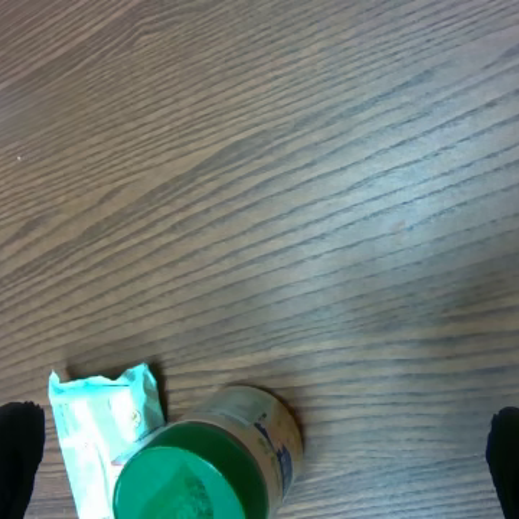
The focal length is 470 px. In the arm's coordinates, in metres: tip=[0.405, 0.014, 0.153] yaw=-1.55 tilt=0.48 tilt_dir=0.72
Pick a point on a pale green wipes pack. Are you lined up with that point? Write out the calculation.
Pale green wipes pack: pixel (105, 410)
Going straight down, the gripper lands at: (365, 306)
Error right in the picture ≈ -0.144 m
Error up in the picture ≈ -0.066 m
Picture right, in the arm's axes = (cos(yaw), sin(yaw)) = (cos(-1.55), sin(-1.55)) = (0.021, -1.000)
Picture up, in the arm's axes = (-sin(yaw), cos(yaw)) = (1.000, 0.021)
Move = error right × picture right + error up × picture up = -0.144 × (0.021, -1.000) + (-0.066) × (1.000, 0.021) = (-0.069, 0.143) m
New position = tip + move = (0.405, 0.014) + (-0.069, 0.143) = (0.336, 0.157) m
Distance to move = √((-0.069)² + 0.143²) = 0.159 m
Lined up (within 0.02 m)? 0.159 ≥ 0.02, so no
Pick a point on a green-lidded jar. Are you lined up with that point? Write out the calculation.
Green-lidded jar: pixel (215, 470)
Going straight down, the gripper lands at: (365, 306)
Error right in the picture ≈ -0.047 m
Error up in the picture ≈ -0.056 m
Picture right, in the arm's axes = (cos(yaw), sin(yaw)) = (cos(-1.55), sin(-1.55)) = (0.021, -1.000)
Picture up, in the arm's axes = (-sin(yaw), cos(yaw)) = (1.000, 0.021)
Move = error right × picture right + error up × picture up = -0.047 × (0.021, -1.000) + (-0.056) × (1.000, 0.021) = (-0.057, 0.046) m
New position = tip + move = (0.405, 0.014) + (-0.057, 0.046) = (0.348, 0.060) m
Distance to move = √((-0.057)² + 0.046²) = 0.073 m
Lined up (within 0.02 m)? 0.073 ≥ 0.02, so no
